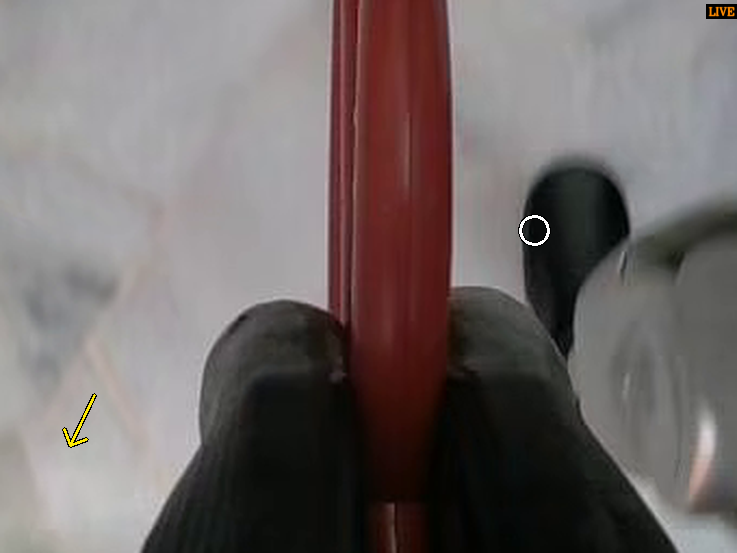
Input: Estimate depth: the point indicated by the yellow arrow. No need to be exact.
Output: About 0.67 metres
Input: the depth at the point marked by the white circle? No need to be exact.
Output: About 0.61 metres
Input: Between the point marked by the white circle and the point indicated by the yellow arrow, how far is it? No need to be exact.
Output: About 0.39 metres
